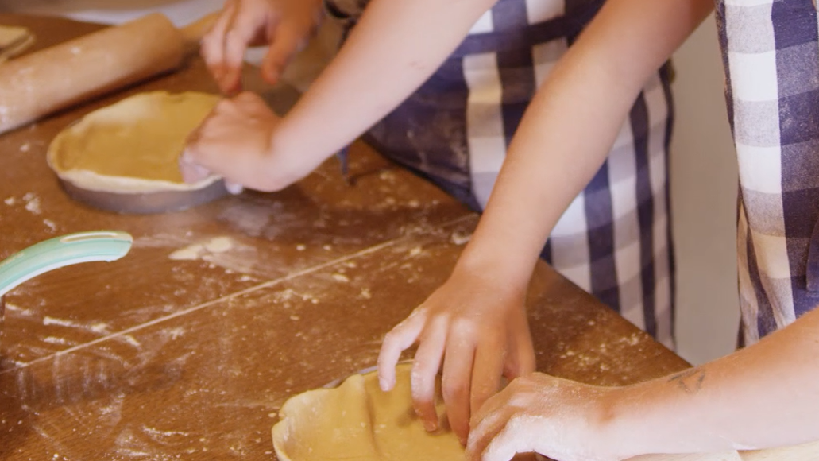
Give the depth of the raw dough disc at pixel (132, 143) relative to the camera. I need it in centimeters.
164
